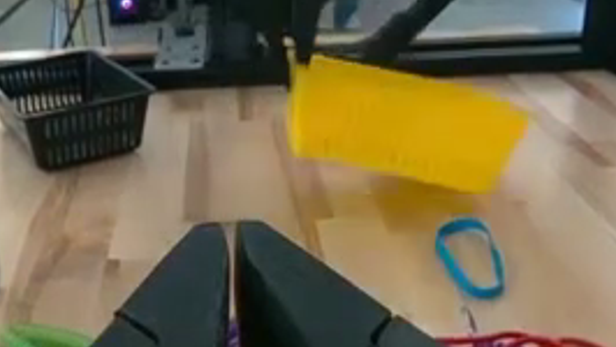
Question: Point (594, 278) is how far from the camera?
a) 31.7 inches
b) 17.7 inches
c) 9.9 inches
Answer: b)

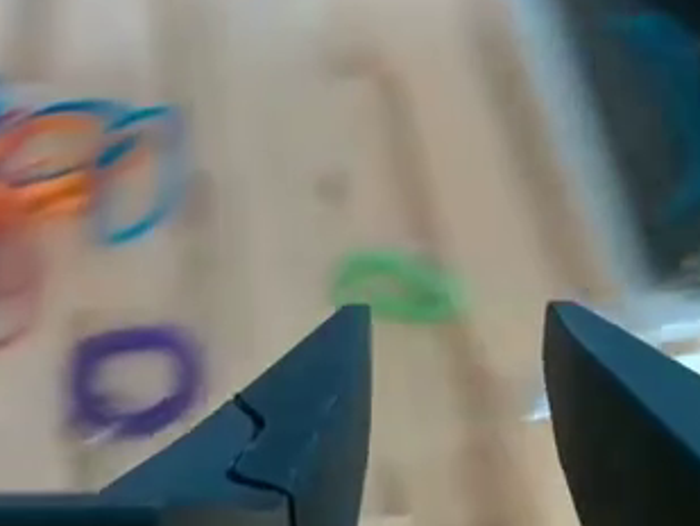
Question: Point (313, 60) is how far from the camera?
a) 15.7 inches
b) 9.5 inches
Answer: a)

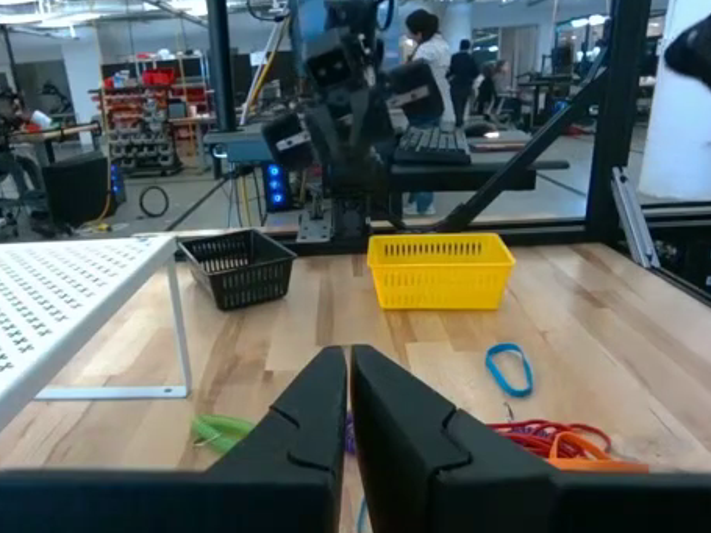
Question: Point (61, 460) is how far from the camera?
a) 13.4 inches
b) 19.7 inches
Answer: a)

